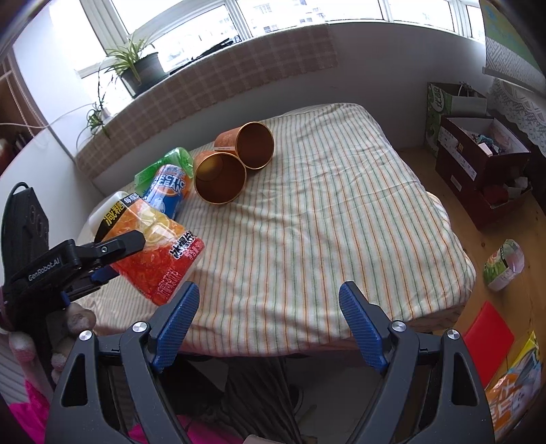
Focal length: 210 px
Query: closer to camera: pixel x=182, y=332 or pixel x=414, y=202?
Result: Pixel x=182, y=332
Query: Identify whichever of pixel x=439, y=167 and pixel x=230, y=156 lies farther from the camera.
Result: Pixel x=439, y=167
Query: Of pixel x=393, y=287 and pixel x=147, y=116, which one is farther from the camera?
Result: Pixel x=147, y=116
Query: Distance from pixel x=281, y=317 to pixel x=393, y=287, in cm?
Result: 10.2 centimetres
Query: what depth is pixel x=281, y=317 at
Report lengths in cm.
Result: 17.0 centimetres
